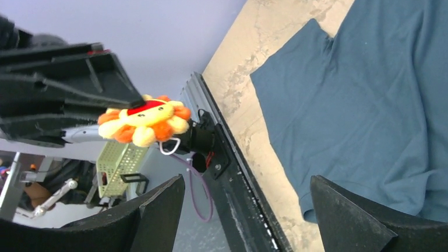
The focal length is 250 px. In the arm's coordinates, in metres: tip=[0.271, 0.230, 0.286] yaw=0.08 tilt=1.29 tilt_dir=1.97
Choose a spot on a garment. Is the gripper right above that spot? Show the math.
Garment: at (376, 100)
Going straight down, the gripper lands at: (403, 201)
Gap right in the image ~ -0.004 m
Gap up in the image ~ 0.143 m
Image right, in the arm's axes = (cos(yaw), sin(yaw)) = (cos(0.08), sin(0.08)) = (0.997, 0.080)
Image up, in the arm's axes = (-sin(yaw), cos(yaw)) = (-0.080, 0.997)
Move = gap right * image right + gap up * image up = -0.004 * (0.997, 0.080) + 0.143 * (-0.080, 0.997) = (-0.015, 0.142) m
Target = tip + move = (0.271, 0.230) + (-0.015, 0.142) = (0.256, 0.372) m
Length of the move = sqrt((-0.015)**2 + 0.142**2) = 0.143 m
Lined up (within 0.02 m)? 0.143 >= 0.02, so no
